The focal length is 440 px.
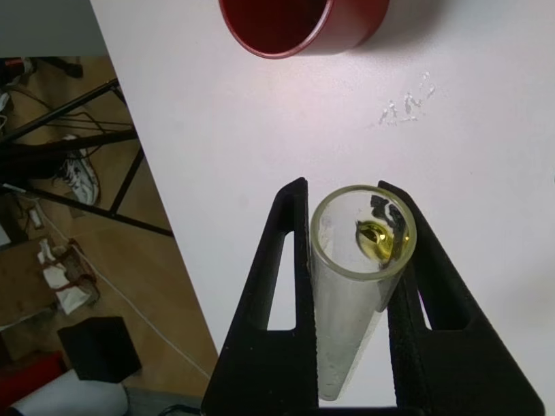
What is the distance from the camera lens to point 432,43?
11.40 inches

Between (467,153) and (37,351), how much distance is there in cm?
328.2

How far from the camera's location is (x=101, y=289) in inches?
90.30

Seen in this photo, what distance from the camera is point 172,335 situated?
6.619 feet

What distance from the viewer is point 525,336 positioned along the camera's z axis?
0.998ft

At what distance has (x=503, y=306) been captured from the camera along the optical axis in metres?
0.308

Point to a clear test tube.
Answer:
(351, 289)

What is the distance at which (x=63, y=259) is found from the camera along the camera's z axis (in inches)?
90.09

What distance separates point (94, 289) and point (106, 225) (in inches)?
16.63

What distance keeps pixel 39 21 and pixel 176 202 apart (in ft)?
1.499

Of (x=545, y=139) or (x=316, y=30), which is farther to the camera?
(x=545, y=139)

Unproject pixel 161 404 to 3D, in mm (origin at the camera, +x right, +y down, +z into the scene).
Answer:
(-583, 989, 2240)

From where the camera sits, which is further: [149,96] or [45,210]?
[45,210]

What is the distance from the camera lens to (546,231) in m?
0.278

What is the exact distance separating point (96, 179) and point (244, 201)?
174.2 centimetres

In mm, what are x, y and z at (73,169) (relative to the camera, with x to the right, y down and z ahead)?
(-878, -165, 1957)

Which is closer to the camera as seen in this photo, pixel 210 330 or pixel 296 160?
pixel 296 160

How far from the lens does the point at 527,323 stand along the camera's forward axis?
30.1cm
